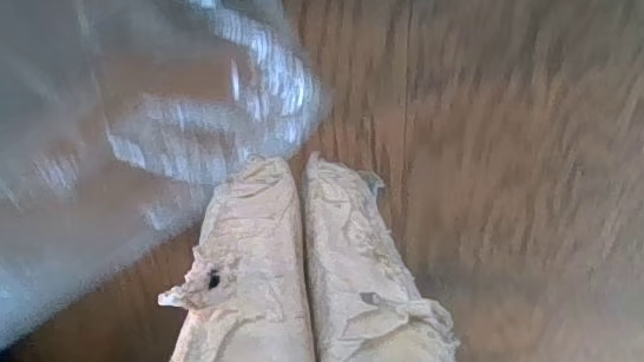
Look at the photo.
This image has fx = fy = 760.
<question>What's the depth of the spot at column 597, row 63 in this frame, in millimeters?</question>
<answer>316 mm</answer>
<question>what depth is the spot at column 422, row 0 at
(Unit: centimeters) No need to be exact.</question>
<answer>32 cm</answer>
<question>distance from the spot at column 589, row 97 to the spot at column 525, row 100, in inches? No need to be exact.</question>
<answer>1 in</answer>
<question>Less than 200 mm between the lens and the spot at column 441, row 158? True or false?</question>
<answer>false</answer>
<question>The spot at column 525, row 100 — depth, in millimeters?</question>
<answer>330 mm</answer>
